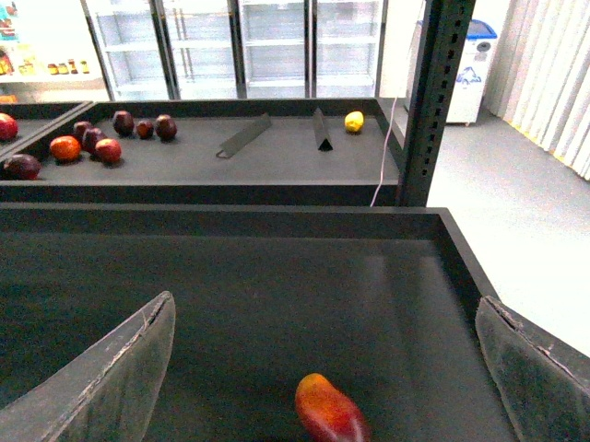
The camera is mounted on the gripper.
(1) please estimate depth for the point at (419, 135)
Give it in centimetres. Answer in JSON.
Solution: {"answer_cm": 73.2}
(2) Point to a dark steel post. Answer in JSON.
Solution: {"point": [434, 91]}
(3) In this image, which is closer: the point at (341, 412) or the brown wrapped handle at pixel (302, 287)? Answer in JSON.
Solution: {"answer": null}
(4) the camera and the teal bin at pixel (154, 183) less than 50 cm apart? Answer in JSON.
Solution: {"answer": null}
